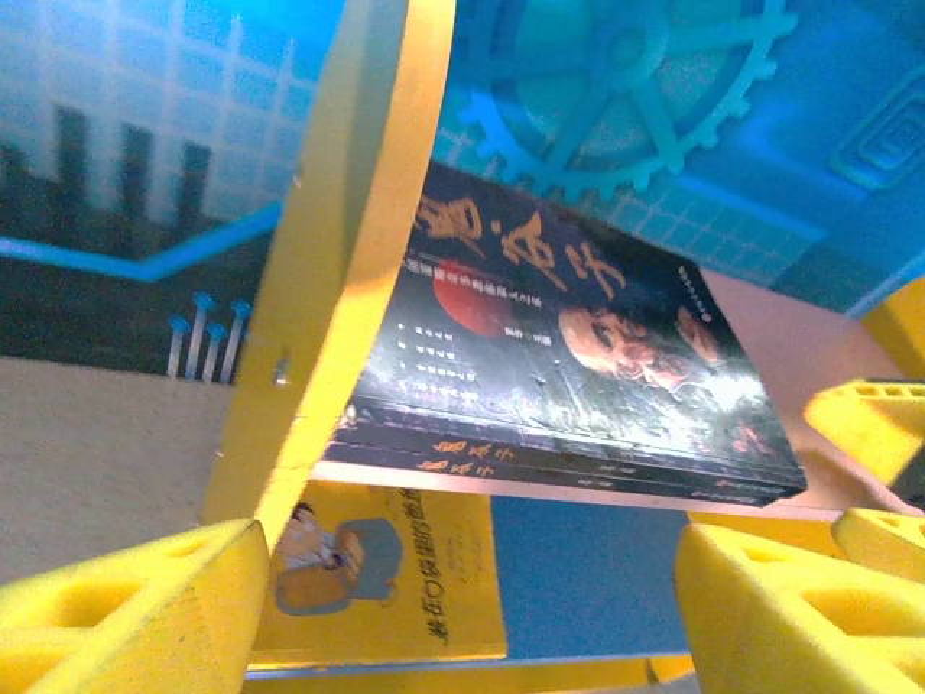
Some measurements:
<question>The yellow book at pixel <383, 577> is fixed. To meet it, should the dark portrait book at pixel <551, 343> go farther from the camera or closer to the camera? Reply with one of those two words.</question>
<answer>farther</answer>
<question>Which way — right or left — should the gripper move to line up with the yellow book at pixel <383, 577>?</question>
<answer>left</answer>
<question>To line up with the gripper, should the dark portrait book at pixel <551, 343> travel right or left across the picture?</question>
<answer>left</answer>
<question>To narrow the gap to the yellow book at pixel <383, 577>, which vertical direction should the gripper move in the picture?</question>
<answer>down</answer>
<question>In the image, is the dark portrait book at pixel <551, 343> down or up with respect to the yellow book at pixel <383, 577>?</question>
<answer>up</answer>
